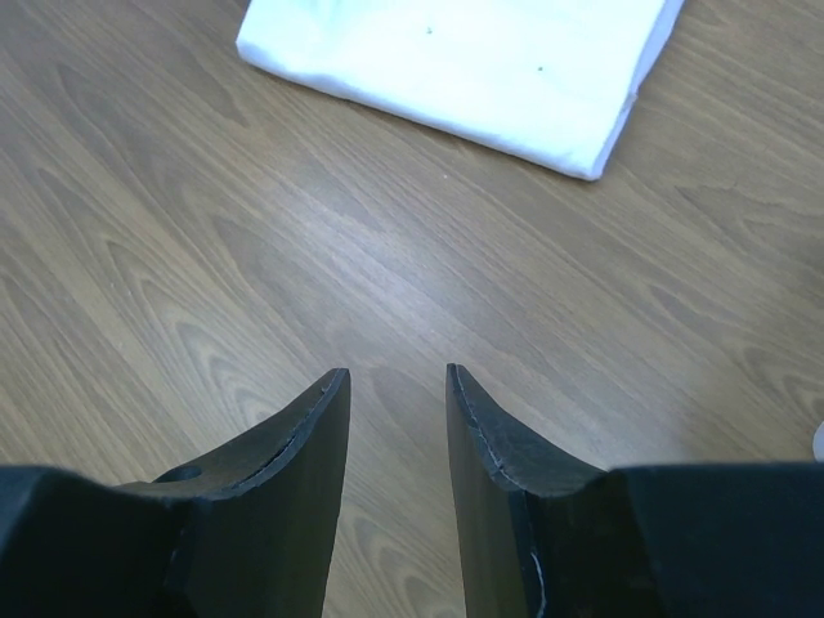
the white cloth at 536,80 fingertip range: 23.2 cm.
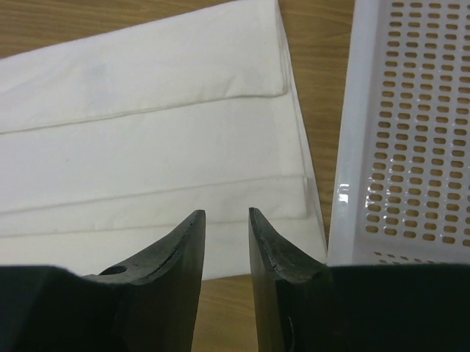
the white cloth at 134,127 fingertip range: 19.2 cm.
